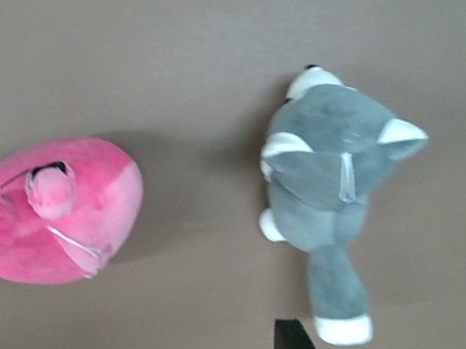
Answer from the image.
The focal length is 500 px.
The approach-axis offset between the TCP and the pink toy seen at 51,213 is 246 mm.
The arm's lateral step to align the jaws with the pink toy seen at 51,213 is 76 mm to the left.
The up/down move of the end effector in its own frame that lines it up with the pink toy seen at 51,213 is 23 mm down.
